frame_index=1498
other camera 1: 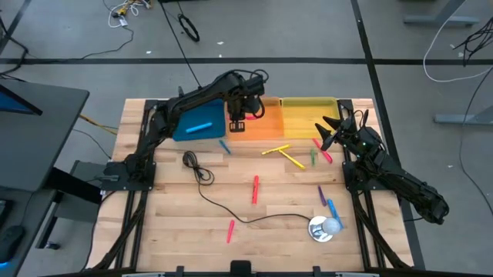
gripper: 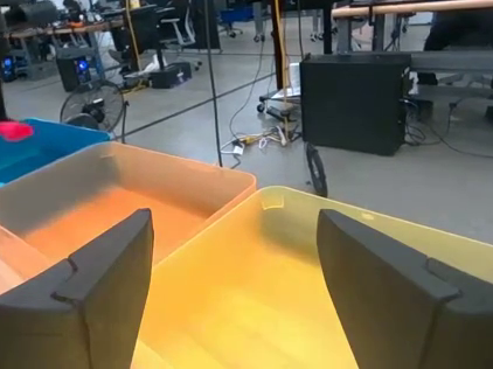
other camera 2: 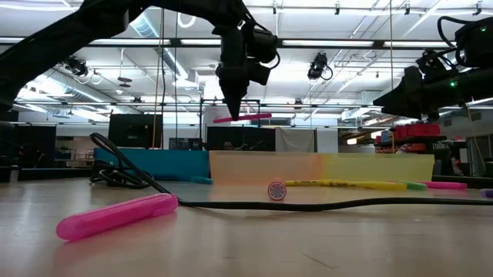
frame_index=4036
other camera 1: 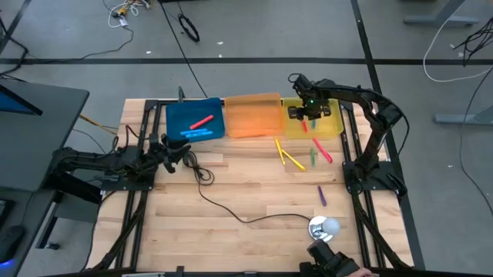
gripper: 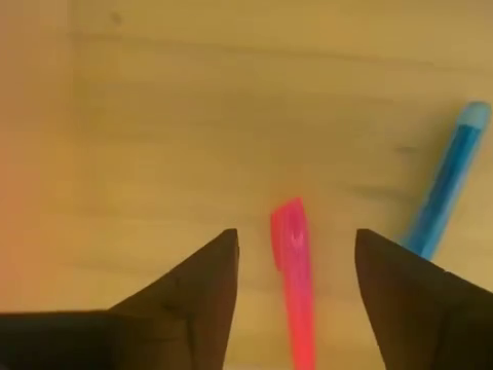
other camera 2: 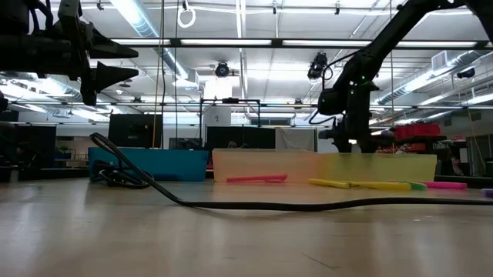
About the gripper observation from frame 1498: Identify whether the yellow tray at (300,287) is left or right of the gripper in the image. With the gripper as reference, the yellow tray at (300,287) sits to the right.
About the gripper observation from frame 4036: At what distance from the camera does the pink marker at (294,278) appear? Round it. The photo places the pink marker at (294,278) at a depth of 6in.
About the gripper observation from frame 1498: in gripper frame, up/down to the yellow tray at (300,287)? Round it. The TCP, moving up or down in the tool frame to center on the yellow tray at (300,287), needs to go 6in down.
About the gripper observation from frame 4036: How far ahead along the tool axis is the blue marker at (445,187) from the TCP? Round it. Depth-wise, along the approach, the blue marker at (445,187) lies in front of the fingers by 1in.
